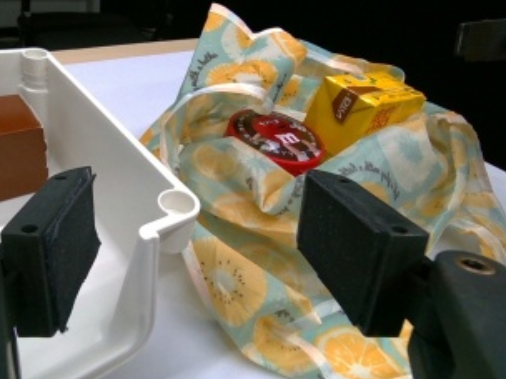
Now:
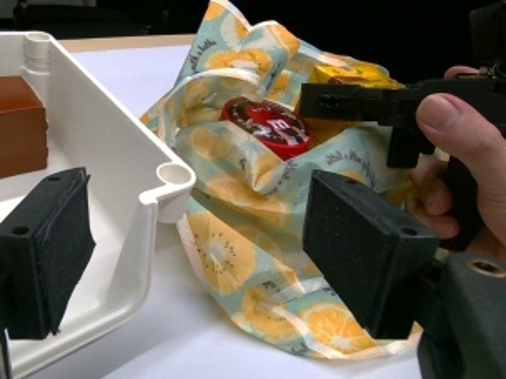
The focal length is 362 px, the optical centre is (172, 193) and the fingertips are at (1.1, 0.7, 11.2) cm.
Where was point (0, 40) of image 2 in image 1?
out of view
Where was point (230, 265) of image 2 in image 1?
[239, 294]
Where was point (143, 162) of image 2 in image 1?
[145, 186]
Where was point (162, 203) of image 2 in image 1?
[164, 236]
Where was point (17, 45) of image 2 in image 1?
[14, 63]
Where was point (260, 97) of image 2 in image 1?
[267, 109]
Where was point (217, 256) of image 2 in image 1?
[225, 286]
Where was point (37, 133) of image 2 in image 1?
[36, 154]
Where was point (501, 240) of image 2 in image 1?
out of view
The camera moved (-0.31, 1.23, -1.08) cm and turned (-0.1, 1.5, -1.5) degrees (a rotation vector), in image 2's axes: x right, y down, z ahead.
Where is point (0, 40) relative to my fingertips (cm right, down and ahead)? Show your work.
Match in image 1: out of view, so can't triangulate
Depth by eye ≈ 25.3 cm
Right of the camera ≈ -12.2 cm
Down from the camera ≈ -10.8 cm
From the fingertips = (right, down, depth) - fingertips = (-12.2, -10.8, 25.3) - (1.1, 0.7, 11.2) = (-13.3, -11.5, 14.1) cm
If I closed now, would that point be between the fingertips? no
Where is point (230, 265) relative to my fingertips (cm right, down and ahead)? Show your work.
Match in image 1: (239, 294)
Lens distortion: small
Corrected for the turn = (239, 294) rotated by (0.1, -1.5, 1.5) degrees = (227, 294)
Shift in y = 294 - 265 = 29 px
Pixels from centre = 294 - 193 = 101 px
Depth = (focal length * move down - pixels from centre * move ahead) / shift = (362 * 1.23 - 101 * (-1.08)) / 29 = (445.26 - (-109.08)) / 29 = 554.34 / 29 = 19.1 cm
Right of the camera = (x - centre x) * depth / focal length = (230 - 172) * 19.1 / 362 = 3.1 cm
Down from the camera = (y - centre y) * depth / focal length = (265 - 193) * 19.1 / 362 = 3.8 cm
From the fingertips = (right, down, depth) - fingertips = (3.1, 3.8, 19.1) - (1.1, 0.7, 11.2) = (2.0, 3.1, 7.9) cm
If I closed now, would that point be between the fingertips? no
